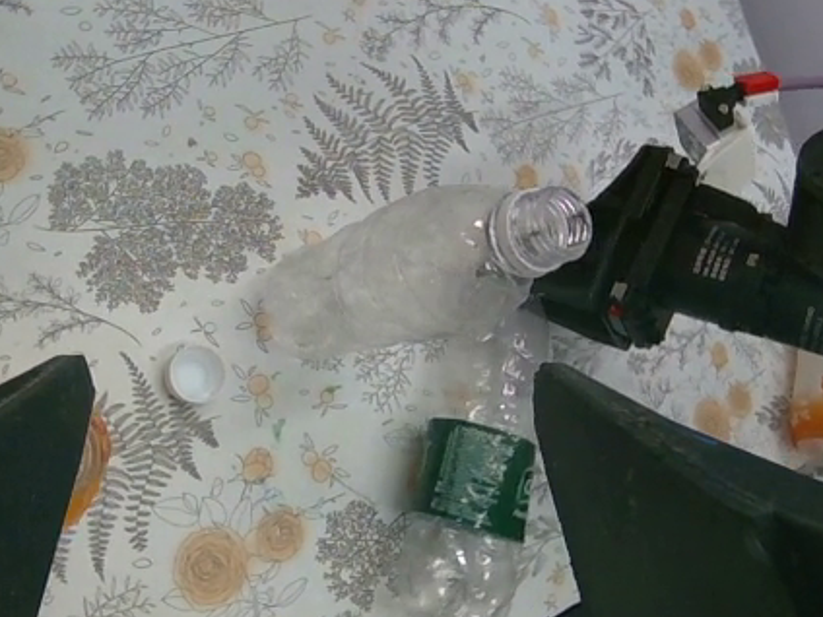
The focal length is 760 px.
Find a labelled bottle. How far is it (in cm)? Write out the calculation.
Pixel: (474, 482)
Edges: (424, 458), (531, 478)
Span in pixels = sqrt((531 - 424)^2 + (478 - 458)^2) = 109 px
Actual span ≈ 5.9 cm
Depth = focal length * actual span / span in pixels = 760 * 5.9 / 109 = 41.1 cm
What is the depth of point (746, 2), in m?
0.757
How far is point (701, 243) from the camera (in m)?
0.403
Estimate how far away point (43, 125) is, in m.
0.402
